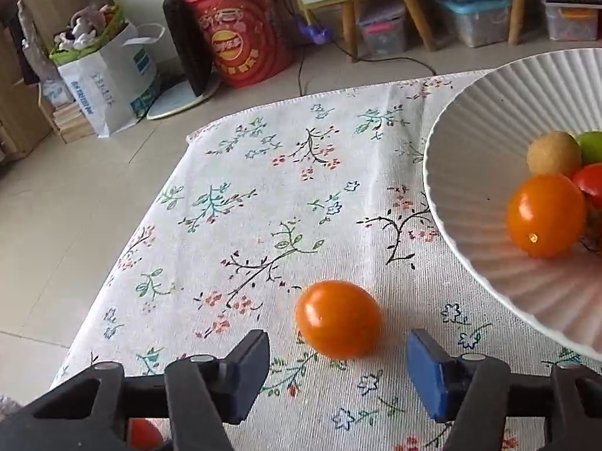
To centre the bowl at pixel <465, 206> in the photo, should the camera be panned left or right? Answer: right
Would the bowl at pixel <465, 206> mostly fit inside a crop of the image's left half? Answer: no
